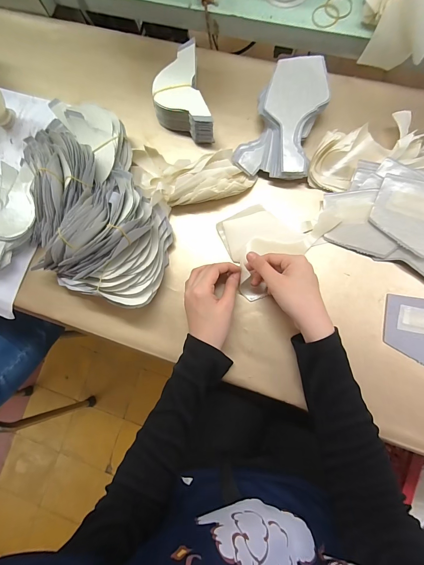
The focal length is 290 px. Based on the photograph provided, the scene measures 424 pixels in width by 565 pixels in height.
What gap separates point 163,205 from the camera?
0.444 meters

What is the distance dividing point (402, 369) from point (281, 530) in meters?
0.250

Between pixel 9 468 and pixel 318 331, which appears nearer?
pixel 318 331

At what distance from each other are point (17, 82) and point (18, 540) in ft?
4.650

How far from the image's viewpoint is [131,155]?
0.457m

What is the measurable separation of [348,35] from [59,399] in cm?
134.4

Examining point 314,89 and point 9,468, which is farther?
point 9,468

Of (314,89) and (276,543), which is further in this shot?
(314,89)

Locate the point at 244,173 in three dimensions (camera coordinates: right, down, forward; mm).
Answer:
(50, -170, 449)

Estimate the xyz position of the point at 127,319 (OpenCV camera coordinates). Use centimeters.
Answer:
(-12.9, 5.7, 44.3)

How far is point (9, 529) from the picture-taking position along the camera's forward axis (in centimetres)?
103.9

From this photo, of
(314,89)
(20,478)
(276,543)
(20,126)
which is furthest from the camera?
(20,478)

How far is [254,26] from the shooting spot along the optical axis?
1.612ft

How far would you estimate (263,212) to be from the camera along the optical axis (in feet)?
1.436

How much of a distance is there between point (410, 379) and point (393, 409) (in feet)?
0.154

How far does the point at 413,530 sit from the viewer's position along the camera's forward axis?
30.3cm

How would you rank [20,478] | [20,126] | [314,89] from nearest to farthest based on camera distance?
[314,89], [20,126], [20,478]

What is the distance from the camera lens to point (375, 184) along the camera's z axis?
1.336 ft

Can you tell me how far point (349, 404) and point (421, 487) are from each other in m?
0.450

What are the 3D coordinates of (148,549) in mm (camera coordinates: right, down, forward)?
(-56, 235, 255)

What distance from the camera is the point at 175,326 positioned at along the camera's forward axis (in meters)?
0.432

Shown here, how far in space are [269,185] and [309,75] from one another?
164mm

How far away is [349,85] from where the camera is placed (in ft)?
1.527
